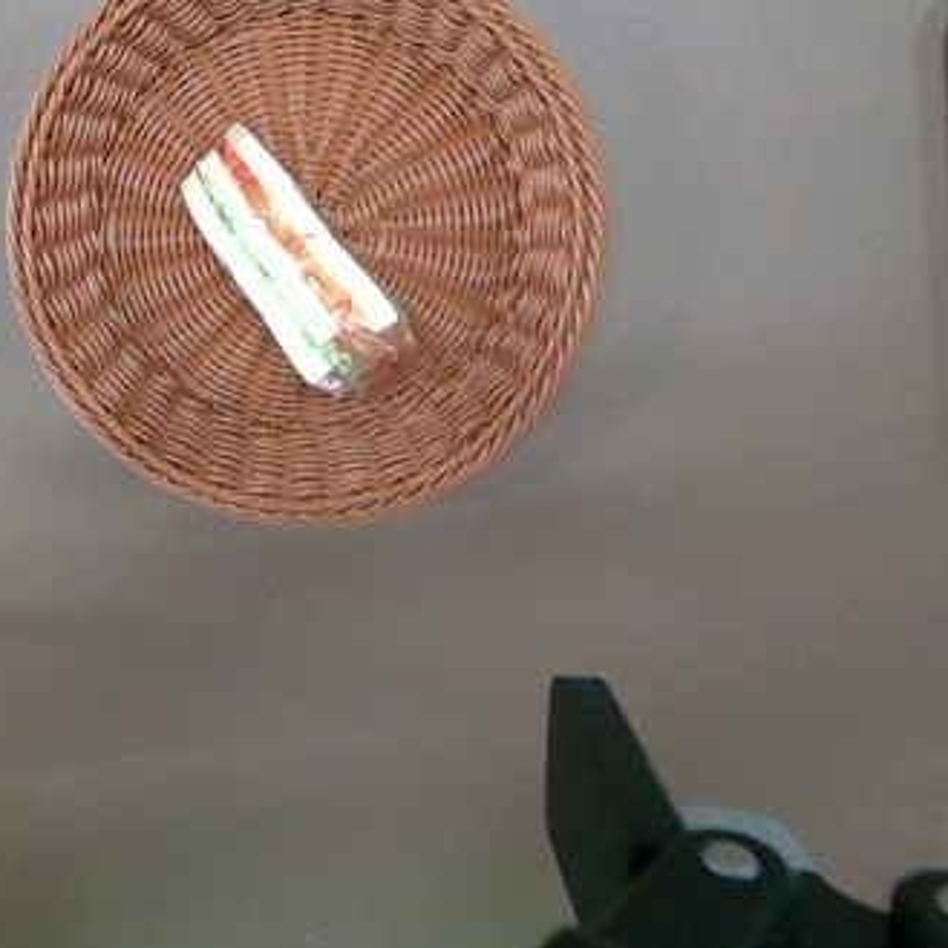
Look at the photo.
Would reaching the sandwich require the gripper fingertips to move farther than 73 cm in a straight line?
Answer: Nope
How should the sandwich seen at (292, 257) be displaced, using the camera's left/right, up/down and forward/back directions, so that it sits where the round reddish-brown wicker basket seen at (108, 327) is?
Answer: Left by 9.9 cm, down by 3.1 cm and forward by 8.0 cm
